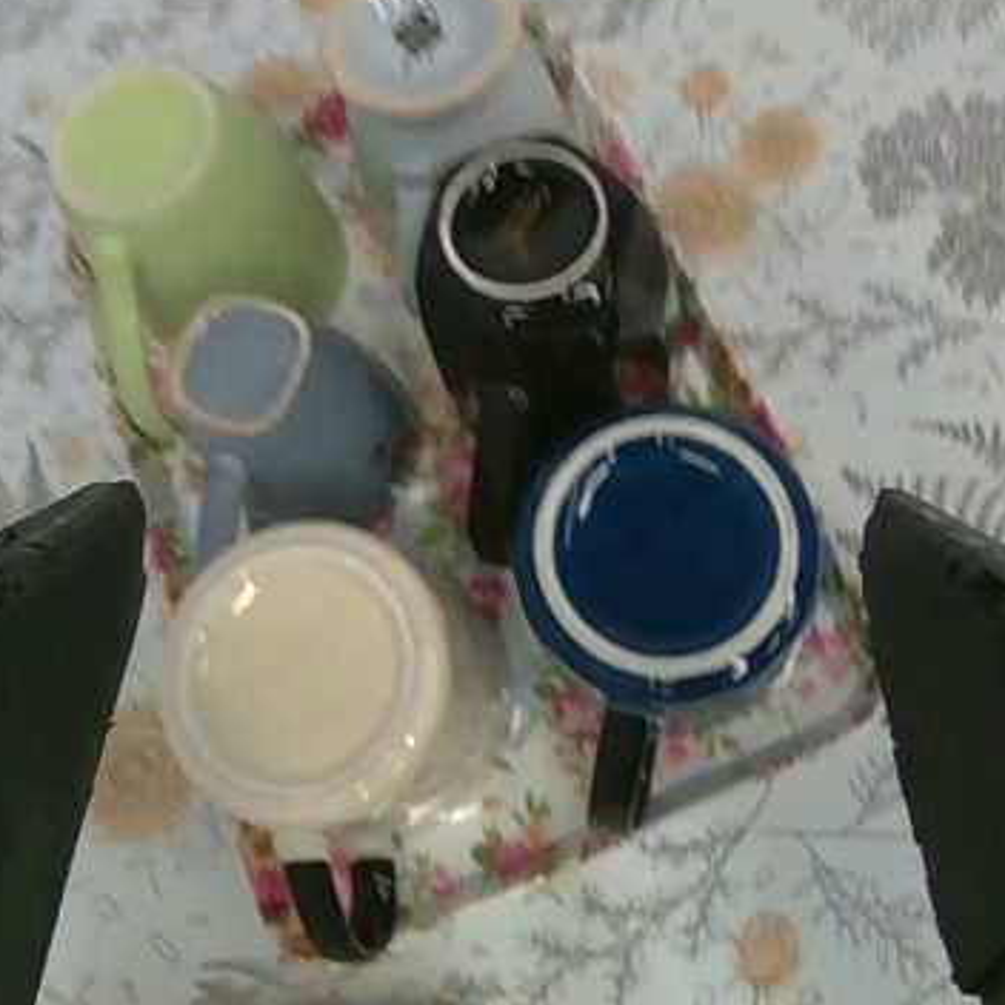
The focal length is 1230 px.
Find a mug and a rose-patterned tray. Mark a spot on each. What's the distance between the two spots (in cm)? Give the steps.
Mug: at (198, 215), depth ≈ 38.1 cm
Rose-patterned tray: at (501, 843), depth ≈ 38.8 cm
Offset in the image plane ≈ 21.9 cm
Depth offset = 38.8 - 38.1 = 0.7 cm
Straight-line distance = √(offset in the image plane² + depth offset²) = √(21.9² + 0.7²) = 21.9 cm
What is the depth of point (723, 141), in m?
0.467
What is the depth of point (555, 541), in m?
0.332
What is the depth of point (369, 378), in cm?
39.3
